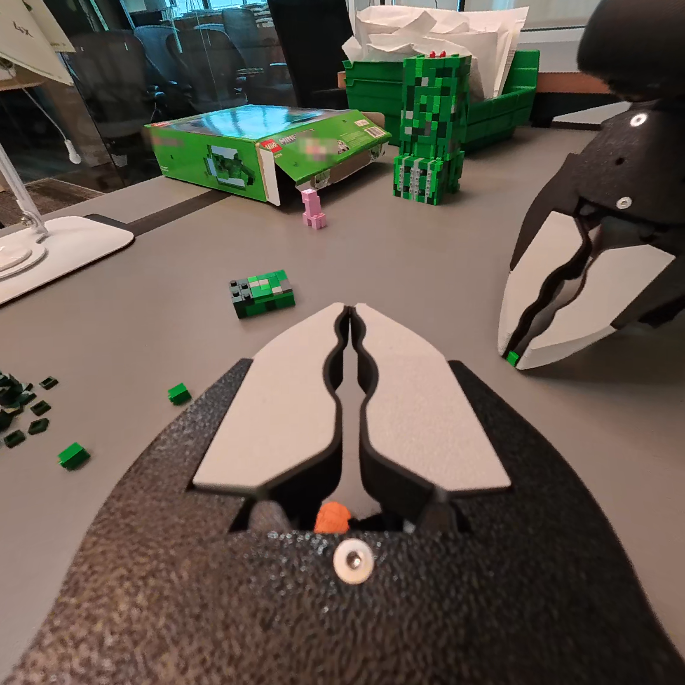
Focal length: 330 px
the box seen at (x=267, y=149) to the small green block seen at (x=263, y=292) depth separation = 11.6 cm
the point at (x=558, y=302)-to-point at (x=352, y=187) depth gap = 21.9 cm
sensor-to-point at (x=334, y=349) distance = 10.0 cm
